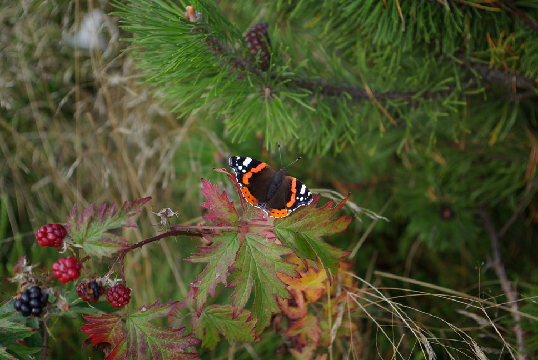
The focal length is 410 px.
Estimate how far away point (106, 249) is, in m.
0.236
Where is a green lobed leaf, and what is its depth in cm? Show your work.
Location: (260, 278)
Edge pixels: (257, 335), (263, 236)
Size in the image = √((263 − 257)² + (335 − 236)²) = 99 px
Real size ≈ 5.5 cm
Depth = focal length × real size / size in the image = 410 × 5.5 / 99 = 22.8 cm
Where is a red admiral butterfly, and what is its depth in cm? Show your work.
Location: (269, 187)
Edge pixels: (229, 164), (308, 204)
Size in the image = √((308 − 229)² + (204 − 164)²) = 89 px
Real size ≈ 6.5 cm
Depth = focal length × real size / size in the image = 410 × 6.5 / 89 = 29.9 cm
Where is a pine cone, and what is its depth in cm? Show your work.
Location: (259, 44)
Edge pixels: (256, 24), (263, 70)
Size in the image = √((263 − 256)² + (70 − 24)²) = 47 px
Real size ≈ 3.2 cm
Depth = focal length × real size / size in the image = 410 × 3.2 / 47 = 27.9 cm
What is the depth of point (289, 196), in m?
0.296
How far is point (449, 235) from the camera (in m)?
0.401
